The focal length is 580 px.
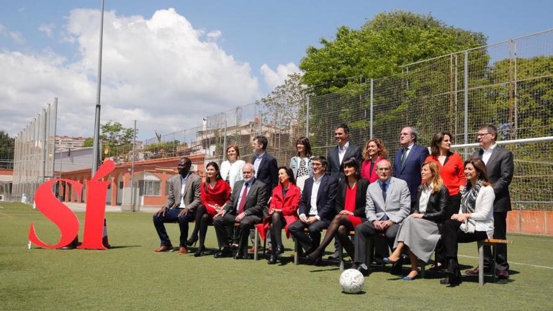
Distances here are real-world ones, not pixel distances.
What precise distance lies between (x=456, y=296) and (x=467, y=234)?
1.11 meters

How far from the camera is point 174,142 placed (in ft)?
90.1

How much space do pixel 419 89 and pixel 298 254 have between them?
715 centimetres

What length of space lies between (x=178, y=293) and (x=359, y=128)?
9.60m

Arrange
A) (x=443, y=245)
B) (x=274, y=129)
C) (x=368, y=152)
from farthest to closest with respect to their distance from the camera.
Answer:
(x=274, y=129), (x=368, y=152), (x=443, y=245)

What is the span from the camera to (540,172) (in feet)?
46.5

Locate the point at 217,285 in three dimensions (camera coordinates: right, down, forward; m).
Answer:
(-0.58, 1.26, 5.63)

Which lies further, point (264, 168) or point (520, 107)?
point (520, 107)

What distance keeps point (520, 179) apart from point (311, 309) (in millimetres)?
11534

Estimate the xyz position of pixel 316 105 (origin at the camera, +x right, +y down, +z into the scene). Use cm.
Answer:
(107, -135, 1558)

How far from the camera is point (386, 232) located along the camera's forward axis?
6633mm

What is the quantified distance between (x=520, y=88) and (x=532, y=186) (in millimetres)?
3306

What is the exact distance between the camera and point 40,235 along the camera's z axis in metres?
11.5

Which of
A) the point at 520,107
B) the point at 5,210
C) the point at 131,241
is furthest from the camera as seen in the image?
the point at 5,210

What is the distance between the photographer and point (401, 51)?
94.5 feet

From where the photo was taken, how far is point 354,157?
299 inches

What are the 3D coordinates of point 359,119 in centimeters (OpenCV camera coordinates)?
(203, -89, 1421)

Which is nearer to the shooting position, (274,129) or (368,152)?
(368,152)

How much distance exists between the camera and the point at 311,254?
719cm

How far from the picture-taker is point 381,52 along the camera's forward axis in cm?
2933

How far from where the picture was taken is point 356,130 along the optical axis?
46.6 ft

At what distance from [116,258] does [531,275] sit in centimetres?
517

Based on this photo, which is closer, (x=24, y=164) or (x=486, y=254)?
(x=486, y=254)
